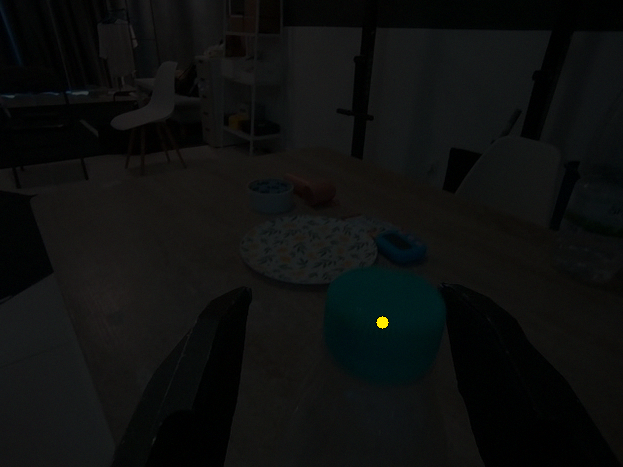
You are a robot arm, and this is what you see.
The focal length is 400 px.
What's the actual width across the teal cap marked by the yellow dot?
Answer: roughly 0.029m
